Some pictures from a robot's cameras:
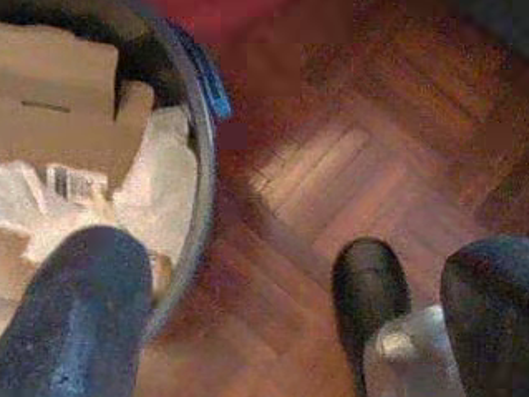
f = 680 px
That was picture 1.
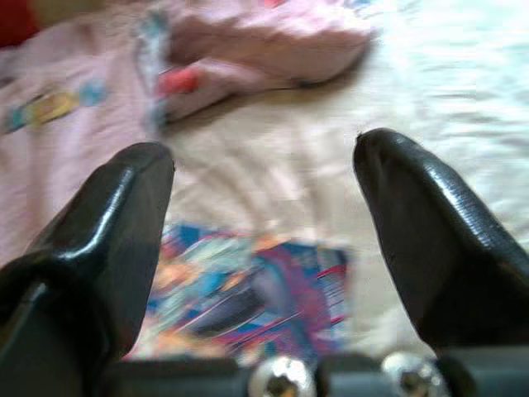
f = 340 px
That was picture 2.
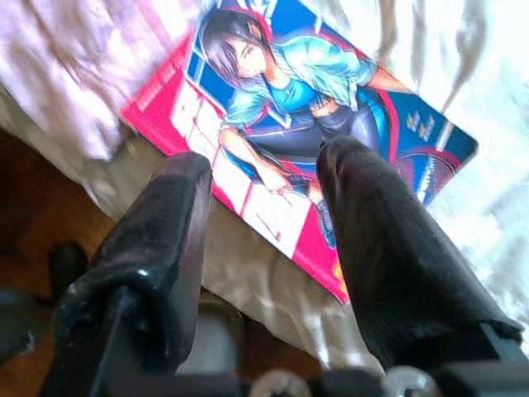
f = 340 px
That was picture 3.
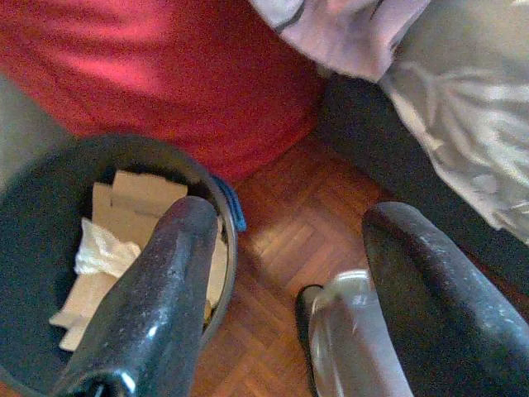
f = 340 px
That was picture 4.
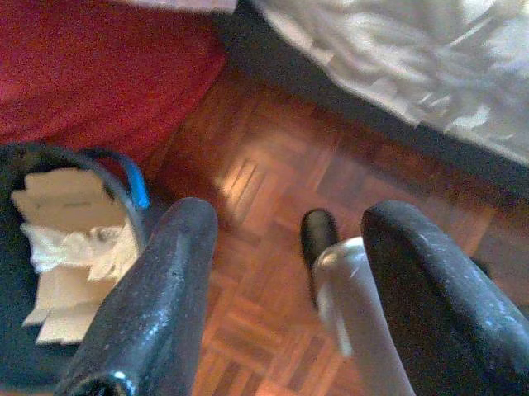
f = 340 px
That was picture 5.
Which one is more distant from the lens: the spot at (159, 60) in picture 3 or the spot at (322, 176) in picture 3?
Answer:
Farther: the spot at (159, 60) in picture 3
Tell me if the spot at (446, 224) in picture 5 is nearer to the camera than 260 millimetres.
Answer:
No.
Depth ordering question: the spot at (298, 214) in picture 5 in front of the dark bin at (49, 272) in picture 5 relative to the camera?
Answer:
No.
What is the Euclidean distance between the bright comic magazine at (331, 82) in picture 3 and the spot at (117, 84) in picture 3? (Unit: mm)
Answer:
They're about 151 millimetres apart.
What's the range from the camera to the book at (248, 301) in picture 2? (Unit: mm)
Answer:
I'd say 296 millimetres.
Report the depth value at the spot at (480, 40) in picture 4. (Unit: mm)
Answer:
Around 297 millimetres.
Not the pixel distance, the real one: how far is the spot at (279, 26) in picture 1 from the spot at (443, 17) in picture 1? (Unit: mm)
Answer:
Roughly 163 millimetres.
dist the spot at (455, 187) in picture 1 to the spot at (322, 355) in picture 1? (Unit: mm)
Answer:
Looks like 209 millimetres.
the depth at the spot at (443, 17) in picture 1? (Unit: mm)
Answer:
672 millimetres.
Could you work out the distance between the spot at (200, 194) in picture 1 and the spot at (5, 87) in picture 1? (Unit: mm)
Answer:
Around 207 millimetres, point to point.
